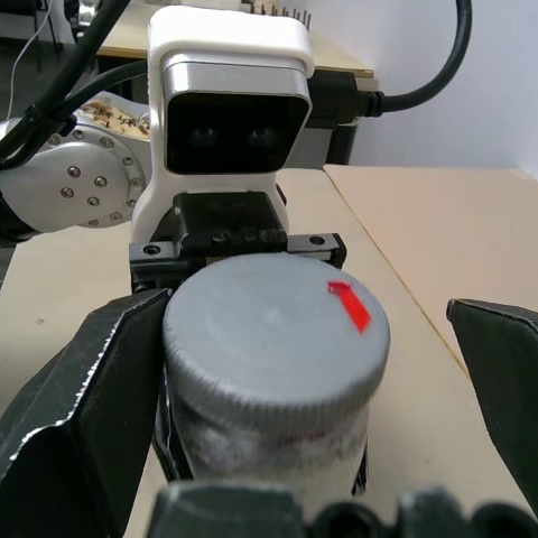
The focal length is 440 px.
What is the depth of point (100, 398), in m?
0.06
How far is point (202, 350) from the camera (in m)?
0.08
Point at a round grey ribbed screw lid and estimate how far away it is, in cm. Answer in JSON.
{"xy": [269, 353], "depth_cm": 8.4}
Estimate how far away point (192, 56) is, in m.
0.11
